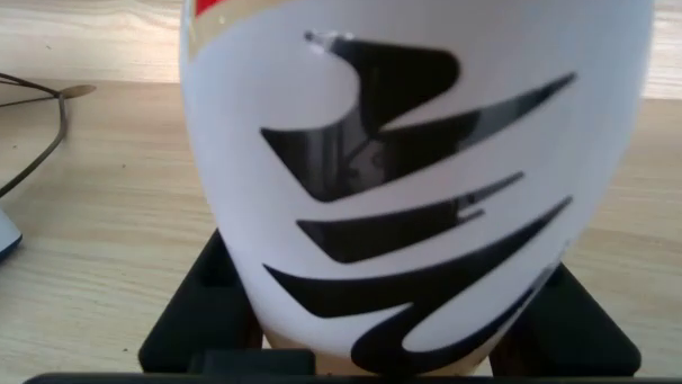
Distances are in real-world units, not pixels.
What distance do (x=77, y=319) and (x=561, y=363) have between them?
236 mm

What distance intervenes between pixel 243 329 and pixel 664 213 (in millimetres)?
292

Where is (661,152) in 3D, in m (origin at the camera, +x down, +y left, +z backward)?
(-0.032, -0.259, -0.298)

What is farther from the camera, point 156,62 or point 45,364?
point 156,62

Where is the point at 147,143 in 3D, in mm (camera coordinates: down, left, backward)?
(-47, 186, -356)

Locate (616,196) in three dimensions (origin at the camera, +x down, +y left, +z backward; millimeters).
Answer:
(3, -195, -262)

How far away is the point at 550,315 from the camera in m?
0.07

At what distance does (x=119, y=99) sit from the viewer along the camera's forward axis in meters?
0.45

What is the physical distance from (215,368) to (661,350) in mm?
214

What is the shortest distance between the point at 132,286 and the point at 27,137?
0.28m

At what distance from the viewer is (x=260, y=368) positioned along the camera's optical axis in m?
0.06

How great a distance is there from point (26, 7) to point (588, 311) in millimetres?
646

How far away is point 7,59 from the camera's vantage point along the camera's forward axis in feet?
1.71

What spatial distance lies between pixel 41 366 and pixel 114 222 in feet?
0.35

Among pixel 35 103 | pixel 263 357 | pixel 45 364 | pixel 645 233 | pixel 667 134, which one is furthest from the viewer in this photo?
pixel 35 103

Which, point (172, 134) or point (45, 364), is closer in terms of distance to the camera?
point (45, 364)

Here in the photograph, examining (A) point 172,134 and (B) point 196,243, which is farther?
(A) point 172,134

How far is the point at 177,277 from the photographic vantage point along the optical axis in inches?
8.87

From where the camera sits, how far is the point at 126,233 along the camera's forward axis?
0.26 m

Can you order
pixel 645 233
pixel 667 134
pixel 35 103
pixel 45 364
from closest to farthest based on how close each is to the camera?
pixel 45 364
pixel 645 233
pixel 667 134
pixel 35 103

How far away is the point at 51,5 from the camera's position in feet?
1.50

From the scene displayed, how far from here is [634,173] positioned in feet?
0.92

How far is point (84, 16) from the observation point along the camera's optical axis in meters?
0.46
